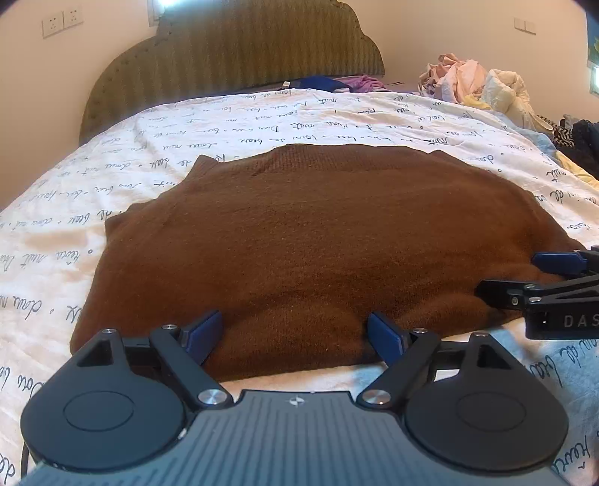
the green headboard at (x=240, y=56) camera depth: 105 centimeters.
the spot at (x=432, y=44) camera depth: 145 centimeters.
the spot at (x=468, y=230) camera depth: 19 centimeters.
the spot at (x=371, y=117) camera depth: 49 centimeters.
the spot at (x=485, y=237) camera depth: 19 centimeters.
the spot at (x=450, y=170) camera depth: 29 centimeters.
